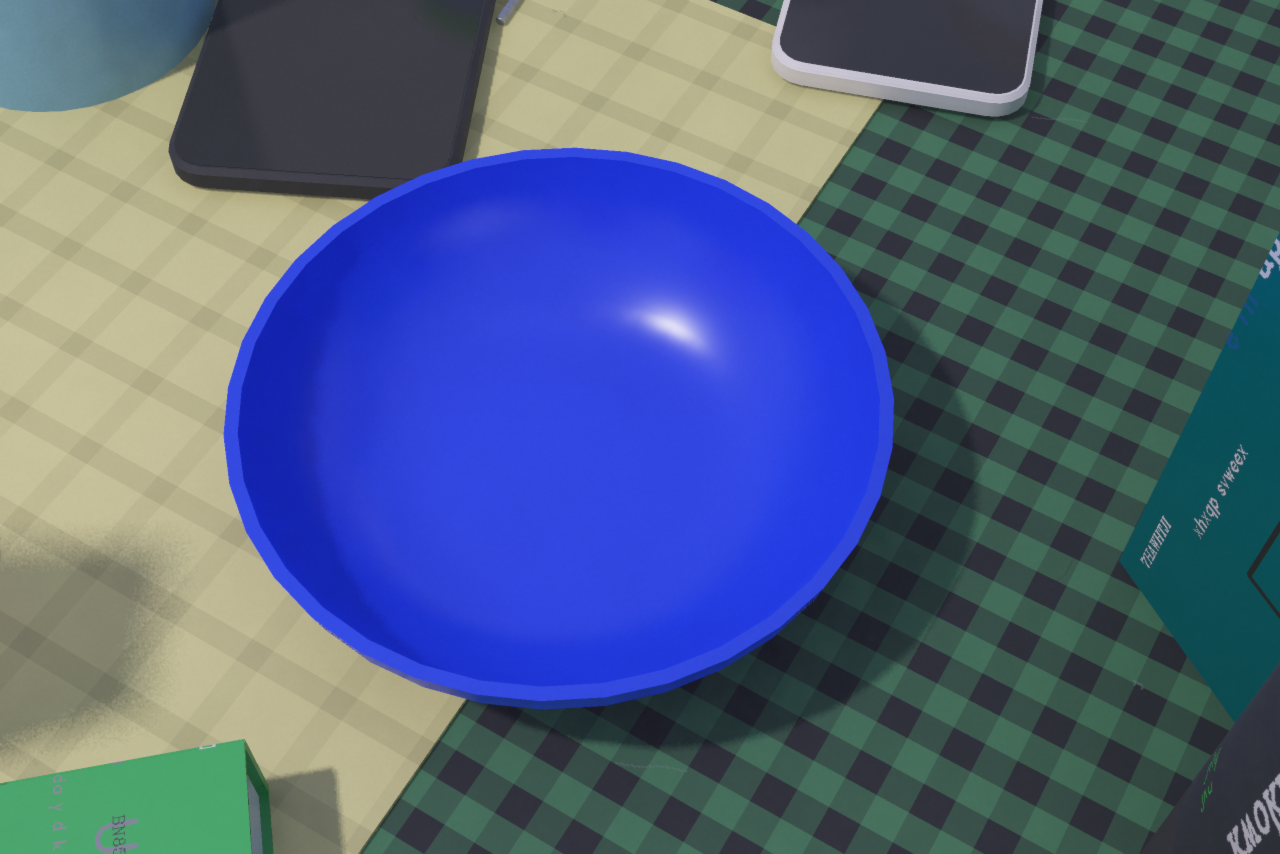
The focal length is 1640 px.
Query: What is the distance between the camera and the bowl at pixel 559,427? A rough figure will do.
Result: 39 centimeters, roughly.
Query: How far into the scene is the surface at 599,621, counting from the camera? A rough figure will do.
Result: Around 36 centimeters.
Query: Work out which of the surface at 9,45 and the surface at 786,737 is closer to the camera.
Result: The surface at 786,737, I think.
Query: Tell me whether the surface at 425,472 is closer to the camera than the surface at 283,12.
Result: Yes.
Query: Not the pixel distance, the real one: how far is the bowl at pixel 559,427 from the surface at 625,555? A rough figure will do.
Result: I'd say 4 centimeters.
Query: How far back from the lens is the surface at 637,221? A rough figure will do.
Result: About 40 centimeters from the camera.
